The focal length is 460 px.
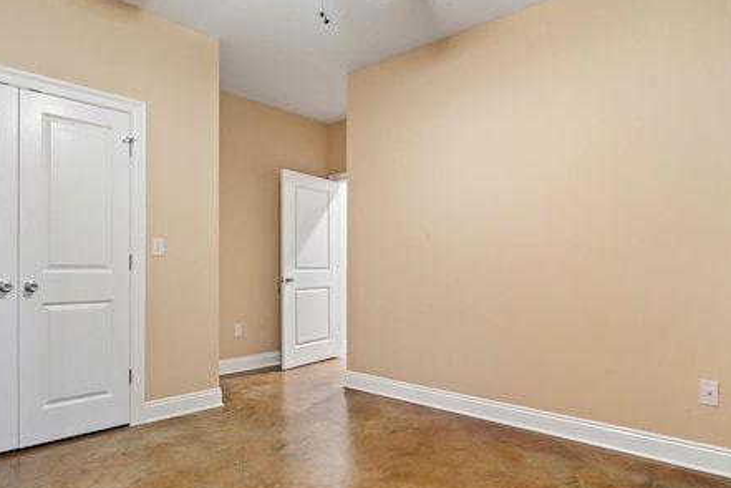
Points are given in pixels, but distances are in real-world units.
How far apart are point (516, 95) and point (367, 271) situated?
1.79m

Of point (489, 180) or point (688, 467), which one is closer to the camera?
point (688, 467)

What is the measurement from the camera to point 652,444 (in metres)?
2.58

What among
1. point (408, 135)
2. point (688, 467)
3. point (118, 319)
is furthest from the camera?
point (408, 135)

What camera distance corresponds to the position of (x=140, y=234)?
309 centimetres

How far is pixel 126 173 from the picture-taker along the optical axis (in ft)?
10.0

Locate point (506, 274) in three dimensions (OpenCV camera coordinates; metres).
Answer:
(0.97, 0.22, 3.21)

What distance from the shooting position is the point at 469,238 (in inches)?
134

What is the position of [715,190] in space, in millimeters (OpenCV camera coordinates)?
(1821, -272, 2483)

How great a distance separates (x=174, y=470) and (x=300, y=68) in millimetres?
3294

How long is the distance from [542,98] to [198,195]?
8.18 feet

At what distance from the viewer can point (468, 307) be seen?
3392 mm

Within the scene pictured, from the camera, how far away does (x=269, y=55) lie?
3.87 m

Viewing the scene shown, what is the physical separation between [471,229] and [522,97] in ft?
3.11

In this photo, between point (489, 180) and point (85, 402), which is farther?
point (489, 180)

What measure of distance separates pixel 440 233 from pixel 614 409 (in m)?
1.63

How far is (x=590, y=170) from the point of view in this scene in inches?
114

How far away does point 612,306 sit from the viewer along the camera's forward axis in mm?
2770

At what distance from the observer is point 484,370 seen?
3274 mm

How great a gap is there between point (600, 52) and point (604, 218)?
1.00m

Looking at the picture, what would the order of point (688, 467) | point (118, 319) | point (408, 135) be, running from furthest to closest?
point (408, 135)
point (118, 319)
point (688, 467)

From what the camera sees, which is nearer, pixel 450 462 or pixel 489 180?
pixel 450 462

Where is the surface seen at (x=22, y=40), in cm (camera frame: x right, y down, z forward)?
(-198, -116, 268)
